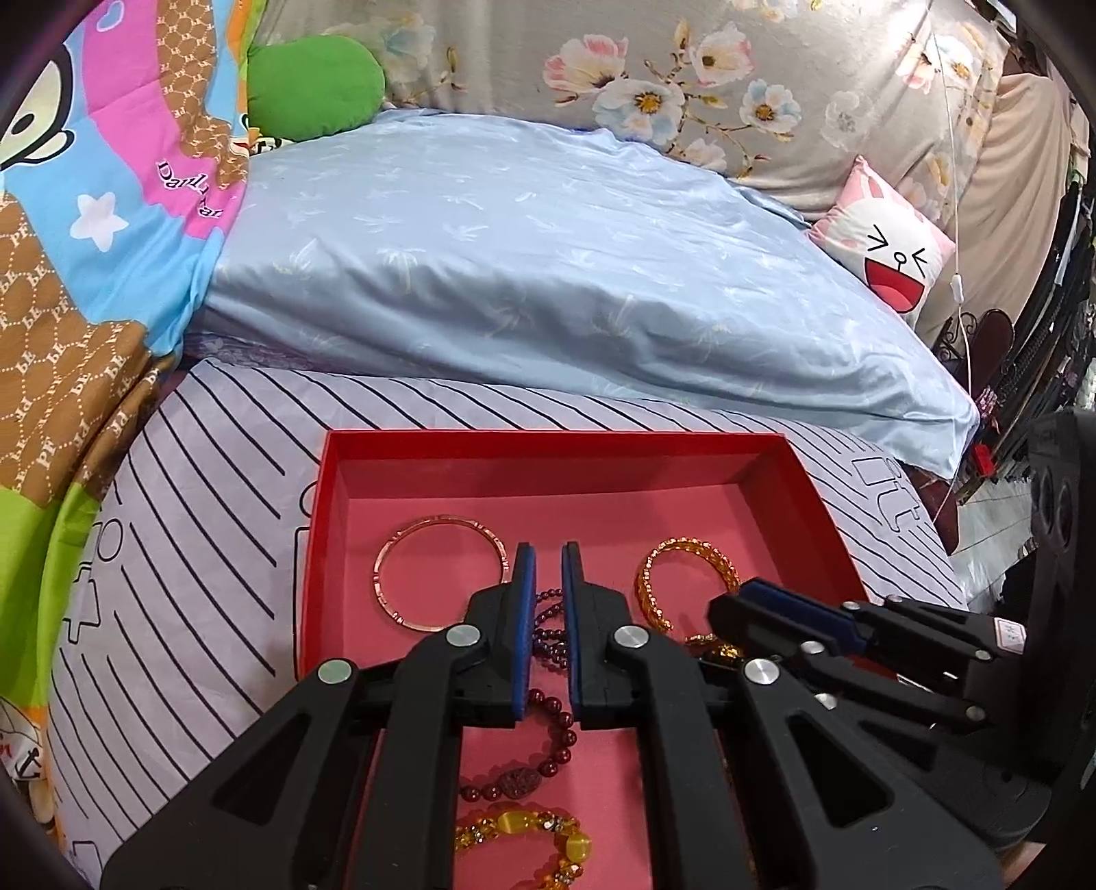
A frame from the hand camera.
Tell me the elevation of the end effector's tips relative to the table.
about 2.4 inches
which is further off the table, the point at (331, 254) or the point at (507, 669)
the point at (507, 669)
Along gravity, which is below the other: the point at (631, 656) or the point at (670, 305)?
the point at (670, 305)
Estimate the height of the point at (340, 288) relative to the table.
about 0.7 inches
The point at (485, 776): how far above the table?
about 0.0 inches
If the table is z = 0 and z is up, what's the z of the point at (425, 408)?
about 0.0 inches
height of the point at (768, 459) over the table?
about 1.2 inches
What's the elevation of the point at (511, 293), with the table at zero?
about 0.8 inches
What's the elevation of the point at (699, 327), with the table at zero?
about 0.8 inches
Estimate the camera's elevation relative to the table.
about 7.1 inches
